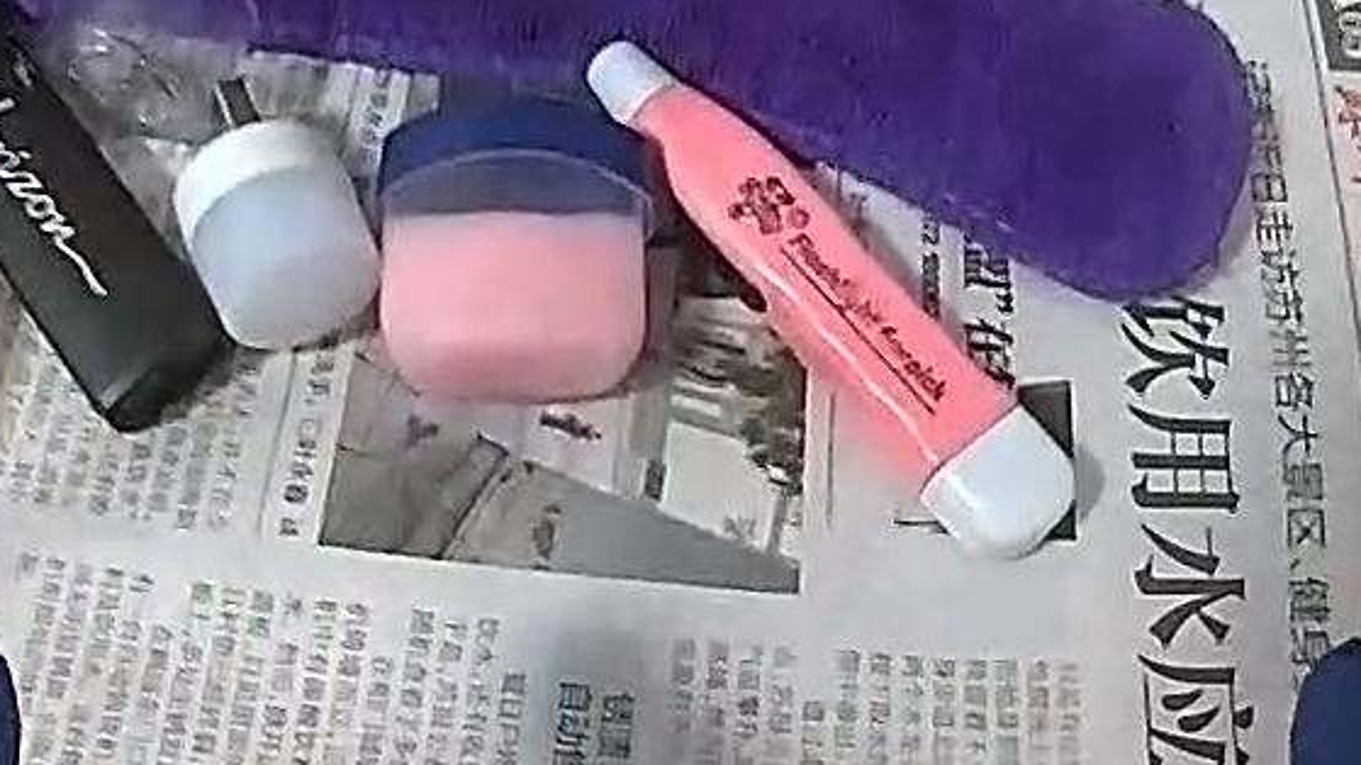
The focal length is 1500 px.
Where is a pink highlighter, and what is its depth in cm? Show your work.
Pixel: (836, 296)
Opposite edges: (628, 44), (1045, 539)
Size in pixels = √((1045 - 628)² + (539 - 44)²) = 647 px
Physical size ≈ 8.7 cm
Distance from the camera = focal length × physical size / size in pixels = 1500 × 8.7 / 647 = 20.2 cm
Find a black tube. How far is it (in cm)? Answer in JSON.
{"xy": [45, 198], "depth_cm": 19.2}
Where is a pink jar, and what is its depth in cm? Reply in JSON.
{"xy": [507, 259], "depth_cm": 18.6}
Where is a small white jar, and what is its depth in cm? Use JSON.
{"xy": [276, 222], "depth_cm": 18.3}
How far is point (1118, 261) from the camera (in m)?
0.20
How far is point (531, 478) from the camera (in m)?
0.19
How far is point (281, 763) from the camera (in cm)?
16.5
